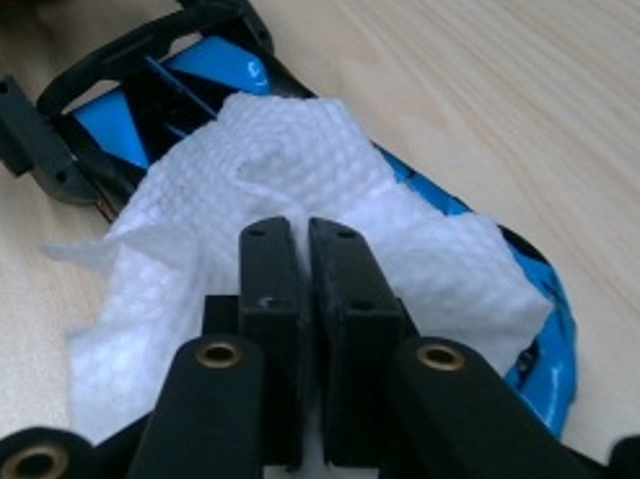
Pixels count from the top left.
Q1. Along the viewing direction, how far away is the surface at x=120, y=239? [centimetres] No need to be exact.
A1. 11 cm

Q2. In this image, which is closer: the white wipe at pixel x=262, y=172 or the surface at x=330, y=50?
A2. the white wipe at pixel x=262, y=172

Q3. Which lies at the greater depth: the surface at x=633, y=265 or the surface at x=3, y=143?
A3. the surface at x=633, y=265

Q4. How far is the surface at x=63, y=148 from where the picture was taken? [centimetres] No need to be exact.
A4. 14 cm

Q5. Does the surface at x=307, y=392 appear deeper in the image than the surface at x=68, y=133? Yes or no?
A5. no

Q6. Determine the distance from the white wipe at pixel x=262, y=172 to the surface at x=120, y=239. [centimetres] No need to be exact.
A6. 3 cm

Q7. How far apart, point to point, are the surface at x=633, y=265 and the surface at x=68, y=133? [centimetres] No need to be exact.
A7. 16 cm

